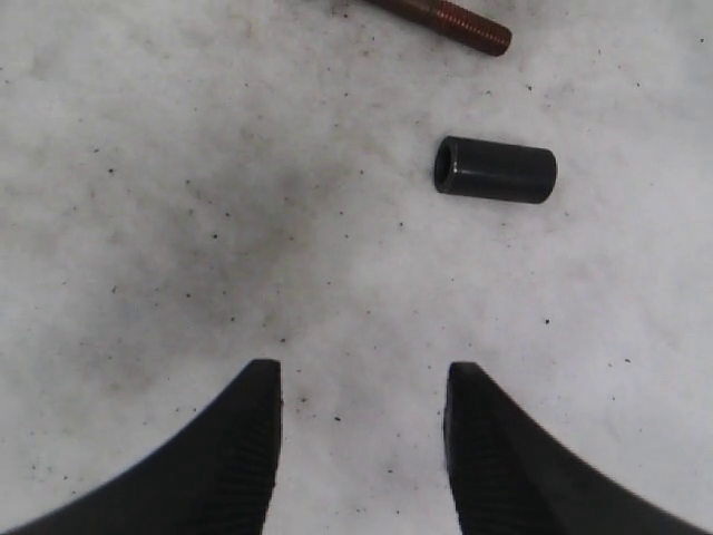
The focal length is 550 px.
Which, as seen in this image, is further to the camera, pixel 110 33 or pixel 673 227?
pixel 673 227

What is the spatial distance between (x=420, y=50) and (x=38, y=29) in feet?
0.365

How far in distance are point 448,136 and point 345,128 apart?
0.032 metres

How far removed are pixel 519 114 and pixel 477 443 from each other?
122 mm

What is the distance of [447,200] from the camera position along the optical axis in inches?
6.93

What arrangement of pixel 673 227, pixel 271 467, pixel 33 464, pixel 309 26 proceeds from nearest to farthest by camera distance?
pixel 271 467 < pixel 33 464 < pixel 309 26 < pixel 673 227

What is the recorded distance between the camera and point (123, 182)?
0.155 metres

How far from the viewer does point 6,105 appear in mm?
150

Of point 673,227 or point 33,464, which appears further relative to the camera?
point 673,227

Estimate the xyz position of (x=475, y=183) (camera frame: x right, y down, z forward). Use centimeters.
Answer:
(3.5, -1.8, 16.4)

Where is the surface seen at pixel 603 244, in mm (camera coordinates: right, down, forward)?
(83, 0, 187)

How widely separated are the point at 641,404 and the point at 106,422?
0.166m

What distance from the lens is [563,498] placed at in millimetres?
69

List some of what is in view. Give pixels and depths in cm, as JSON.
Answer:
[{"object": "black sleeve", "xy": [496, 169], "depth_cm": 16.4}]

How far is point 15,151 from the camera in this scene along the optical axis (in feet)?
0.492

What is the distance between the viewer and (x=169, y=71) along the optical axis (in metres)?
0.160

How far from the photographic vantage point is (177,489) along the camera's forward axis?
70mm

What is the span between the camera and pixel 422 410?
0.168m
